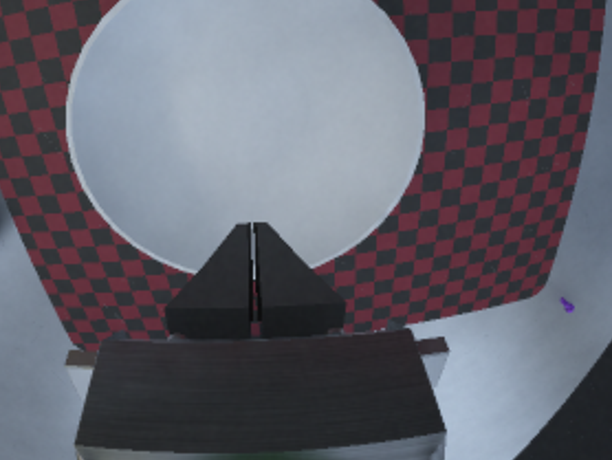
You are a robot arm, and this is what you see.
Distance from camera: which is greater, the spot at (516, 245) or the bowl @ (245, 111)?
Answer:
spot at (516, 245)
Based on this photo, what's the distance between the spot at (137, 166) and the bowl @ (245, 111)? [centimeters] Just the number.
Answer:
7.0
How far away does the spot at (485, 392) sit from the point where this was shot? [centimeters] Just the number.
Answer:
50.6
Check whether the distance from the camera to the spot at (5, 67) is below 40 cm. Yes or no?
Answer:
Yes.
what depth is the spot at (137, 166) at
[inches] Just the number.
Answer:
10.4
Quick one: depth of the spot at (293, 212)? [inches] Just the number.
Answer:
11.7
